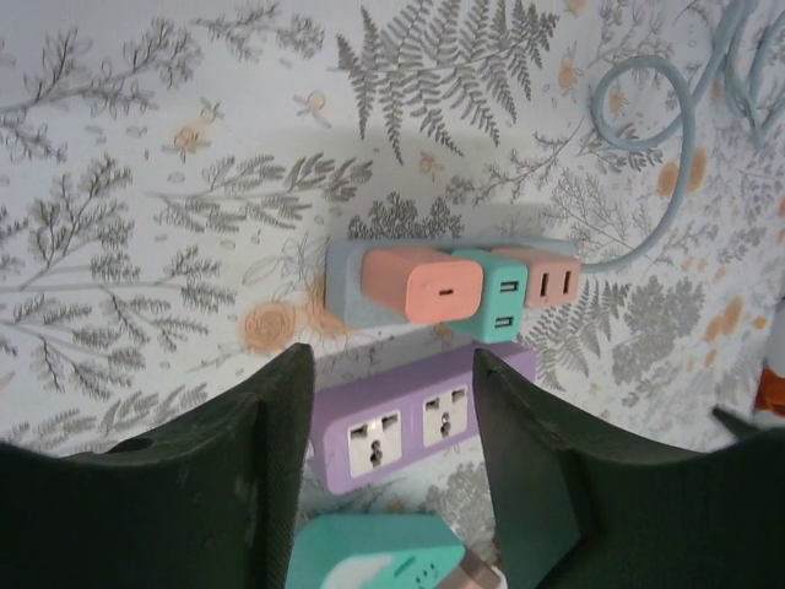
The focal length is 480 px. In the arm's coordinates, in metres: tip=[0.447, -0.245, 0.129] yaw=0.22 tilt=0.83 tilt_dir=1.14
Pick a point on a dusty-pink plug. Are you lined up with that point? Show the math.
Dusty-pink plug: pixel (547, 279)
Going straight down, the gripper lands at: (268, 287)
Gap right in the image ≈ 0.123 m
Gap up in the image ≈ 0.003 m
Image right, in the arm's axes = (cos(yaw), sin(yaw)) = (cos(0.22), sin(0.22)) = (0.976, 0.218)
Image up, in the arm's axes = (-sin(yaw), cos(yaw)) = (-0.218, 0.976)
Move = gap right × image right + gap up × image up = 0.123 × (0.976, 0.218) + 0.003 × (-0.218, 0.976) = (0.119, 0.030) m
Target = tip + move = (0.447, -0.245) + (0.119, 0.030) = (0.566, -0.215) m
Length of the move = √(0.119² + 0.030²) = 0.123 m
Lined up (within 0.02 m)? 0.123 ≥ 0.02, so no
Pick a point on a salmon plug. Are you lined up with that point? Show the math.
Salmon plug: pixel (422, 286)
Going straight down, the gripper lands at: (268, 287)
Gap right in the image ≈ 0.046 m
Gap up in the image ≈ 0.008 m
Image right, in the arm's axes = (cos(yaw), sin(yaw)) = (cos(0.22), sin(0.22)) = (0.976, 0.218)
Image up, in the arm's axes = (-sin(yaw), cos(yaw)) = (-0.218, 0.976)
Move = gap right × image right + gap up × image up = 0.046 × (0.976, 0.218) + 0.008 × (-0.218, 0.976) = (0.043, 0.018) m
Target = tip + move = (0.447, -0.245) + (0.043, 0.018) = (0.490, -0.227) m
Length of the move = √(0.043² + 0.018²) = 0.047 m
Lined up (within 0.02 m)? 0.047 ≥ 0.02, so no
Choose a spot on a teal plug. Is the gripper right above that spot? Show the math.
Teal plug: pixel (497, 302)
Going straight down, the gripper lands at: (268, 287)
Gap right in the image ≈ 0.087 m
Gap up in the image ≈ -0.004 m
Image right, in the arm's axes = (cos(yaw), sin(yaw)) = (cos(0.22), sin(0.22)) = (0.976, 0.218)
Image up, in the arm's axes = (-sin(yaw), cos(yaw)) = (-0.218, 0.976)
Move = gap right × image right + gap up × image up = 0.087 × (0.976, 0.218) + (-0.004) × (-0.218, 0.976) = (0.086, 0.015) m
Target = tip + move = (0.447, -0.245) + (0.086, 0.015) = (0.533, -0.230) m
Length of the move = √(0.086² + 0.015²) = 0.087 m
Lined up (within 0.02 m)? 0.087 ≥ 0.02, so no
